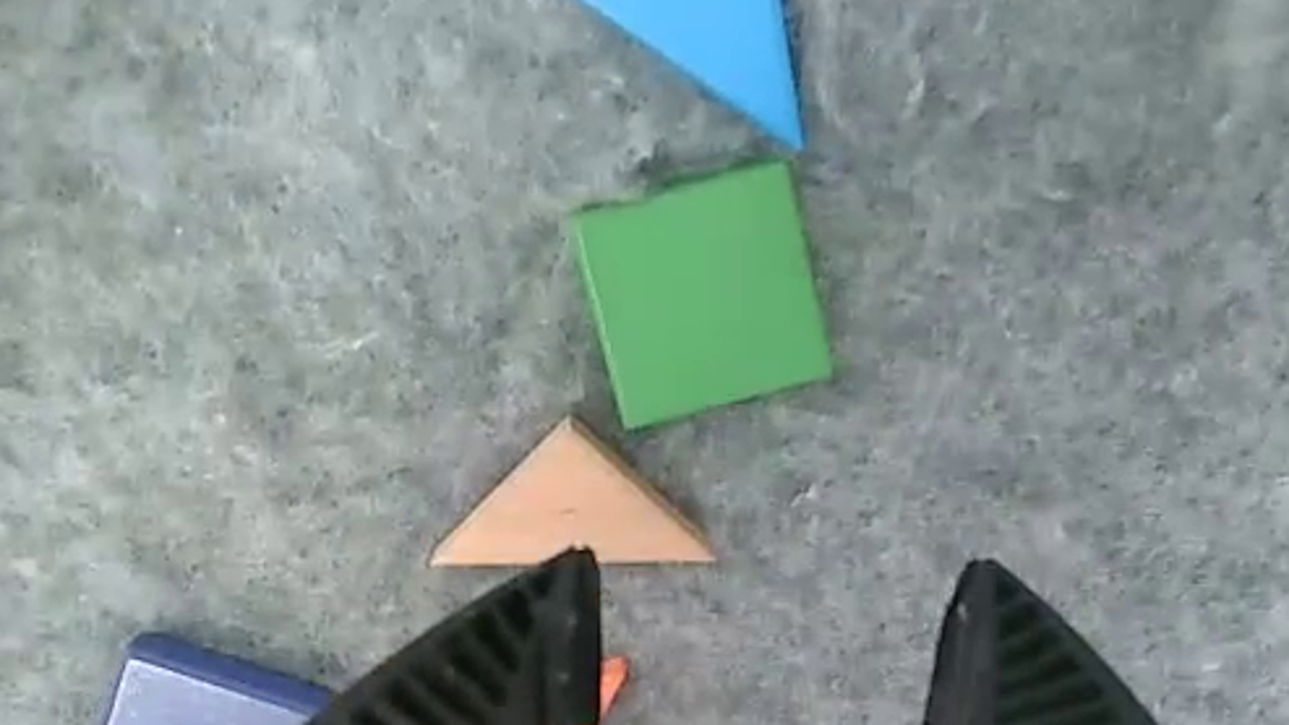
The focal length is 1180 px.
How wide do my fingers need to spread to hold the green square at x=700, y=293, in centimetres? approx. 3.5 cm
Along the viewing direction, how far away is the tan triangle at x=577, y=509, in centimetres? approx. 20.3 cm
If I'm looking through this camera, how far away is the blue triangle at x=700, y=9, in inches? approx. 7.2 in
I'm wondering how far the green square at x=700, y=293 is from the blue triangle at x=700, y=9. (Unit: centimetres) approx. 4.4 cm
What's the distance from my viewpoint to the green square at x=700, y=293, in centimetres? approx. 19.2 cm
